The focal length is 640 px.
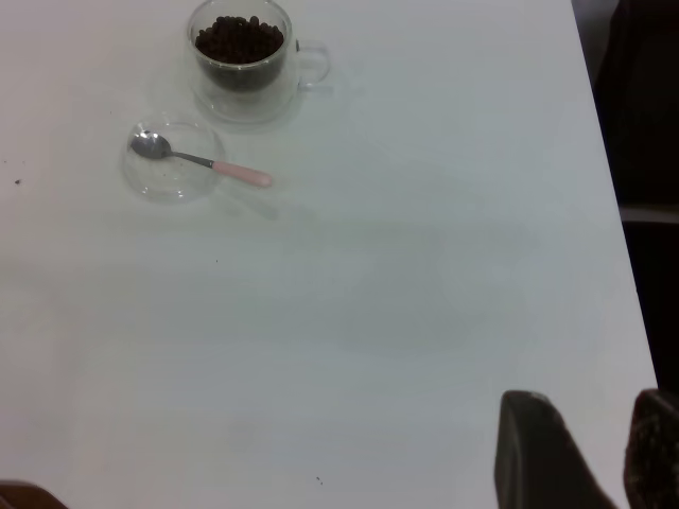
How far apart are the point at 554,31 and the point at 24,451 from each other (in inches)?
23.64

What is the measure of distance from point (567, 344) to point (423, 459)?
14.5 centimetres

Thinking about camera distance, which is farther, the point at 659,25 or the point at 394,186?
the point at 659,25

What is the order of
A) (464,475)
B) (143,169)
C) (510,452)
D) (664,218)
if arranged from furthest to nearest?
(664,218) → (143,169) → (464,475) → (510,452)

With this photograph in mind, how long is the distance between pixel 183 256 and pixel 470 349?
0.772 feet

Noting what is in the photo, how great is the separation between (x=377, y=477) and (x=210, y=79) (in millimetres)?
345

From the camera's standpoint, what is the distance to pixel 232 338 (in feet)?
1.585

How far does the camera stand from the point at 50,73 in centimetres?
59.4

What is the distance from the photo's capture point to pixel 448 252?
52.8cm

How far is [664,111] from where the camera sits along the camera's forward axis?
0.780 m

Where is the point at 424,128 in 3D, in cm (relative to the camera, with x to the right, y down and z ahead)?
(8.3, -12.0, 58.7)

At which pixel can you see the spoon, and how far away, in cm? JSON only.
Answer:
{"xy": [203, 161], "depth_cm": 55.6}

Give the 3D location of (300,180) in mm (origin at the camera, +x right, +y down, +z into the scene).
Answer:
(-28, -69, 554)

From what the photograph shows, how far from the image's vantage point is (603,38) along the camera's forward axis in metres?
0.792

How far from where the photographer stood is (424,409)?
46.5cm

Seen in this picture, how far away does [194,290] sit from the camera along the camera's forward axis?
500mm

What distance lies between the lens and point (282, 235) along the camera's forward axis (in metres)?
0.528

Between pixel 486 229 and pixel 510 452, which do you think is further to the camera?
pixel 486 229
